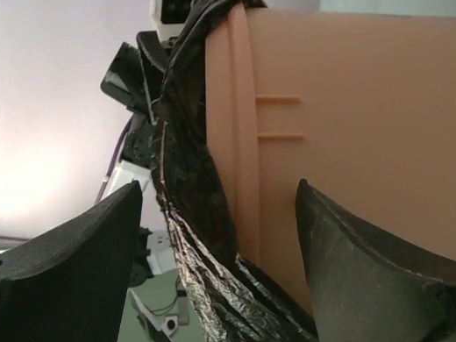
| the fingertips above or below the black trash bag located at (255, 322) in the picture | above |
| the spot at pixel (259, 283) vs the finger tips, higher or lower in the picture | lower |
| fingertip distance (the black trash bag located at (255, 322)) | 5.0 centimetres |
